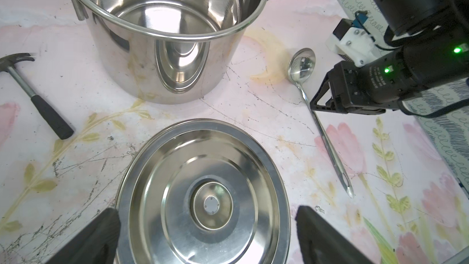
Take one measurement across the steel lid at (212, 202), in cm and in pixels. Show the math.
Physical span ~ 26.6 cm
Opposite edges: (116, 202), (287, 202)
Span in the image = 287 - 116 = 171 px
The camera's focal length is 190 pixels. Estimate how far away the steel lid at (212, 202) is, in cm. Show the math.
Depth = focal length * physical span / span in the image = 190 * 26.6 / 171 = 29.6 cm
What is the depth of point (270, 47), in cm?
46.0
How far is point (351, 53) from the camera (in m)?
0.311
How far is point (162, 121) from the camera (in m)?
0.334
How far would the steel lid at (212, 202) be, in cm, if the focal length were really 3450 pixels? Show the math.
Depth = focal length * physical span / span in the image = 3450 * 26.6 / 171 = 536.7 cm
